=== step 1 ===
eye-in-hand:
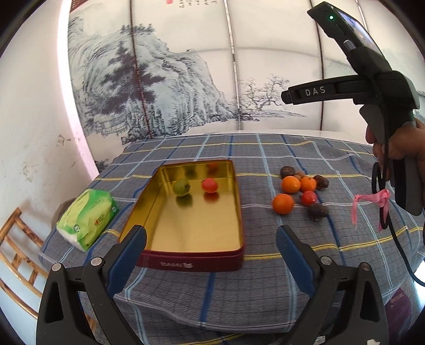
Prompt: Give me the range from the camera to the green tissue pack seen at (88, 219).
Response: roughly 240 millimeters

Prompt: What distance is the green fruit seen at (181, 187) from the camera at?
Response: roughly 331 millimeters

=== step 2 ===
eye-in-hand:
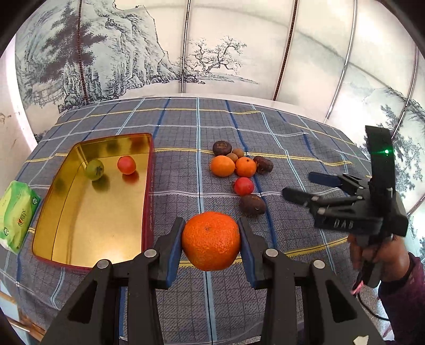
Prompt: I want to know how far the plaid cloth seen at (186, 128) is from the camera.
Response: roughly 392 millimeters

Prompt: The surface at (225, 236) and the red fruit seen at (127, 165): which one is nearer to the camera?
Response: the surface at (225, 236)

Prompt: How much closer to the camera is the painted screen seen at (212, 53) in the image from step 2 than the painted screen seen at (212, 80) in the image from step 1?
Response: 128 millimeters

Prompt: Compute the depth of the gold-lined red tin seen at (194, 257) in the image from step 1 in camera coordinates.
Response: roughly 180 millimeters

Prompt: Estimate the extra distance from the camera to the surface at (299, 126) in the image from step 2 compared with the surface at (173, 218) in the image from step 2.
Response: roughly 291 millimeters

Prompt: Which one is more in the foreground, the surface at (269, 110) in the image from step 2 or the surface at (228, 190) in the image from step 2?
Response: the surface at (228, 190) in the image from step 2

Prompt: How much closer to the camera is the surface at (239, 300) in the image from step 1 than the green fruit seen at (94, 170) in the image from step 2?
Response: 69 millimeters

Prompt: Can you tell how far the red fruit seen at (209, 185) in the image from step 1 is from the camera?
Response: roughly 337 millimeters

